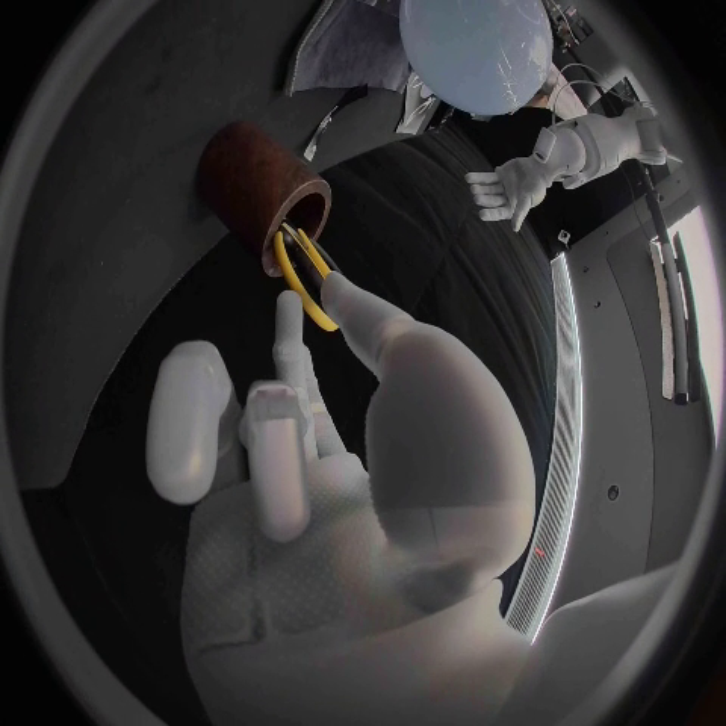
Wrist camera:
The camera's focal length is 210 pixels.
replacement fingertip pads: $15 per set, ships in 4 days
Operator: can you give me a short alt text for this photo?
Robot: a pale robot hand reaches for a yellow and black object sticking out of a brown cylindrical container.
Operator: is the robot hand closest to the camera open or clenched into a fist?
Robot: it's partly open, with the thumb and a finger reaching out toward the yellow and black item.
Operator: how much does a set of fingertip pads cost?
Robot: $15 per set
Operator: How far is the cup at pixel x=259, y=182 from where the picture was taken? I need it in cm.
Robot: 12.4
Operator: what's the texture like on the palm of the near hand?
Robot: a fine dotted, bumpy grid
